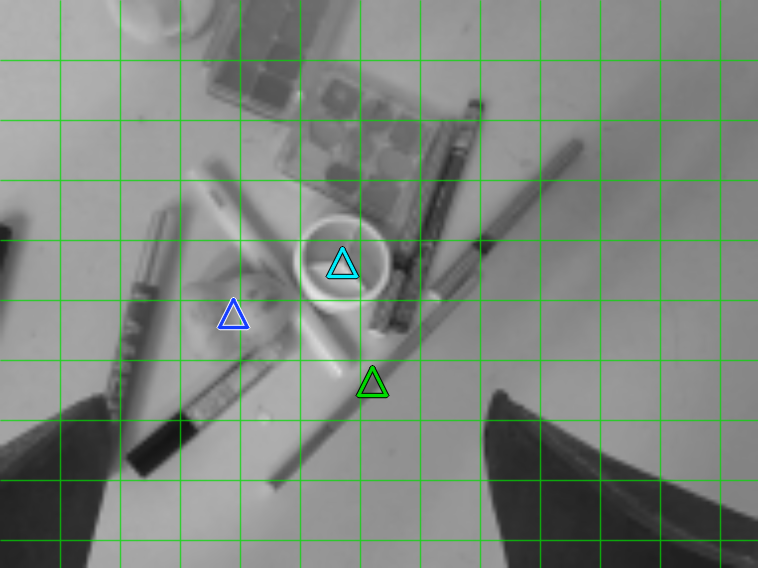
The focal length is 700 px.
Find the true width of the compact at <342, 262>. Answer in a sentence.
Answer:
The compact at <342, 262> is approximately 1.9 in in width.
